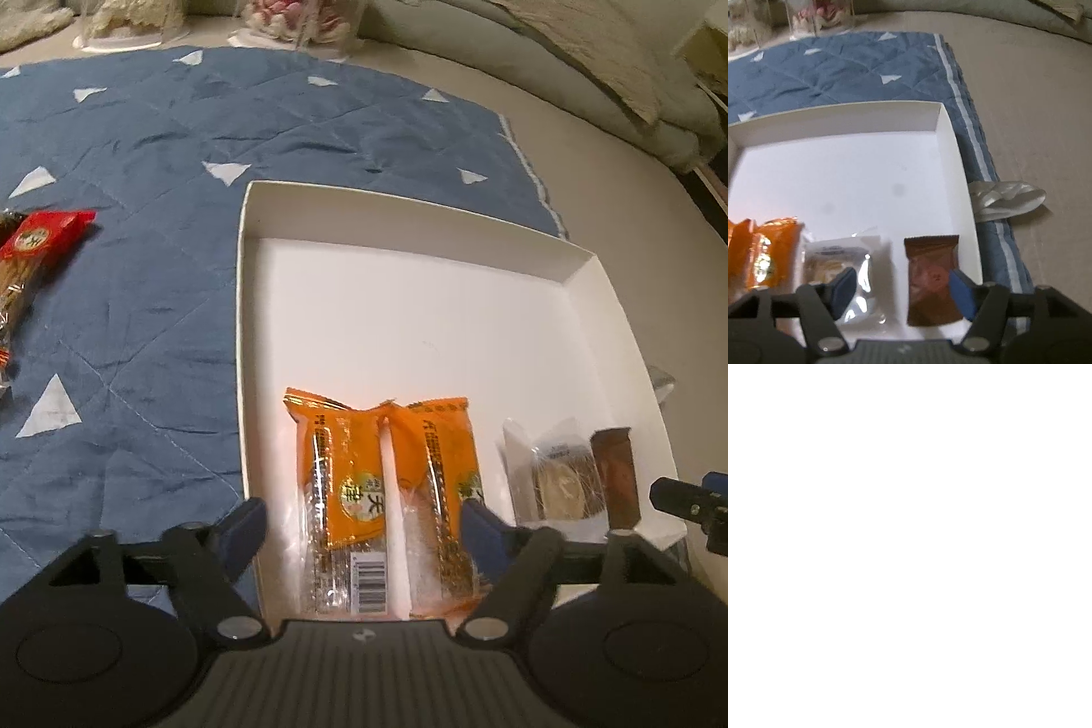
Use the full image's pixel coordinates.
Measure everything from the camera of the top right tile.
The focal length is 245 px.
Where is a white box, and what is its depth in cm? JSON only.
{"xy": [845, 119], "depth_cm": 29.9}
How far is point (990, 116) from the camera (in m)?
0.369
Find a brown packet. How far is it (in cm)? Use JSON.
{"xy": [930, 276], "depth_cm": 23.1}
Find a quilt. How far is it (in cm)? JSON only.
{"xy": [838, 66], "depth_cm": 39.8}
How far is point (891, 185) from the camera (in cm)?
28.8
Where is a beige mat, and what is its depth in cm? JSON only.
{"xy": [1068, 125], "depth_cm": 37.9}
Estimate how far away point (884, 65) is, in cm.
40.4
